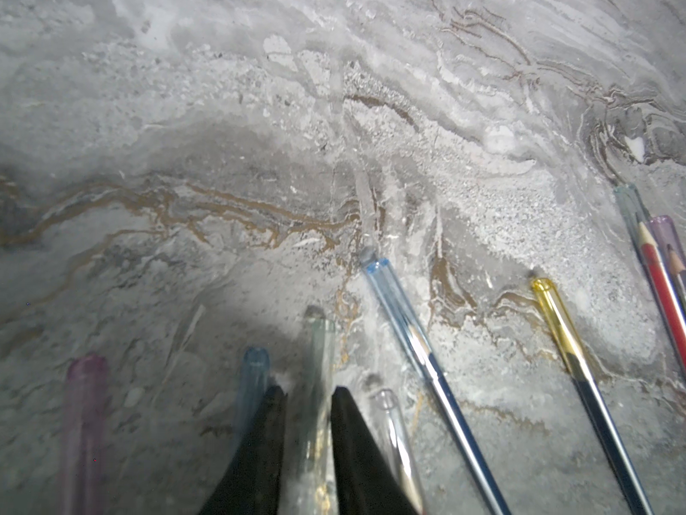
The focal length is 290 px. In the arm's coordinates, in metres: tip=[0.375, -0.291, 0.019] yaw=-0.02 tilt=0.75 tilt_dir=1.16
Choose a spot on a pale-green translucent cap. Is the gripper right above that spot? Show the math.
Pale-green translucent cap: pixel (321, 352)
Going straight down, the gripper lands at: (305, 403)
Gap right in the image ≈ 0.006 m
Gap up in the image ≈ 0.015 m
Image right, in the arm's axes = (cos(yaw), sin(yaw)) = (cos(-0.02), sin(-0.02)) = (1.000, -0.020)
Image up, in the arm's axes = (-sin(yaw), cos(yaw)) = (0.020, 1.000)
Move = gap right · image right + gap up · image up = 0.006 · (1.000, -0.020) + 0.015 · (0.020, 1.000) = (0.006, 0.015) m
Target = tip + move = (0.375, -0.291) + (0.006, 0.015) = (0.381, -0.276) m
Distance to move = √(0.006² + 0.015²) = 0.016 m
Lined up (within 0.02 m)? 0.016 < 0.02, so yes
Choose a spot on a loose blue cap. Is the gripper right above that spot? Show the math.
Loose blue cap: pixel (255, 378)
Going straight down, the gripper lands at: (305, 403)
Gap right in the image ≈ -0.017 m
Gap up in the image ≈ 0.009 m
Image right, in the arm's axes = (cos(yaw), sin(yaw)) = (cos(-0.02), sin(-0.02)) = (1.000, -0.020)
Image up, in the arm's axes = (-sin(yaw), cos(yaw)) = (0.020, 1.000)
Move = gap right · image right + gap up · image up = -0.017 · (1.000, -0.020) + 0.009 · (0.020, 1.000) = (-0.017, 0.009) m
Target = tip + move = (0.375, -0.291) + (-0.017, 0.009) = (0.358, -0.282) m
Distance to move = √((-0.017)² + 0.009²) = 0.019 m
Lined up (within 0.02 m)? 0.019 < 0.02, so yes
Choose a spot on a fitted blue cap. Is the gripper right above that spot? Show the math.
Fitted blue cap: pixel (385, 286)
Going straight down, the gripper lands at: (305, 403)
Gap right in the image ≈ 0.031 m
Gap up in the image ≈ 0.038 m
Image right, in the arm's axes = (cos(yaw), sin(yaw)) = (cos(-0.02), sin(-0.02)) = (1.000, -0.020)
Image up, in the arm's axes = (-sin(yaw), cos(yaw)) = (0.020, 1.000)
Move = gap right · image right + gap up · image up = 0.031 · (1.000, -0.020) + 0.038 · (0.020, 1.000) = (0.032, 0.037) m
Target = tip + move = (0.375, -0.291) + (0.032, 0.037) = (0.407, -0.254) m
Distance to move = √(0.032² + 0.037²) = 0.049 m
Lined up (within 0.02 m)? 0.049 ≥ 0.02, so no
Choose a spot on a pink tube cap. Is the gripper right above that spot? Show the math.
Pink tube cap: pixel (82, 415)
Going straight down, the gripper lands at: (305, 403)
Gap right in the image ≈ -0.065 m
Gap up in the image ≈ 0.003 m
Image right, in the arm's axes = (cos(yaw), sin(yaw)) = (cos(-0.02), sin(-0.02)) = (1.000, -0.020)
Image up, in the arm's axes = (-sin(yaw), cos(yaw)) = (0.020, 1.000)
Move = gap right · image right + gap up · image up = -0.065 · (1.000, -0.020) + 0.003 · (0.020, 1.000) = (-0.065, 0.004) m
Target = tip + move = (0.375, -0.291) + (-0.065, 0.004) = (0.310, -0.287) m
Distance to move = √((-0.065)² + 0.004²) = 0.065 m
Lined up (within 0.02 m)? 0.065 ≥ 0.02, so no
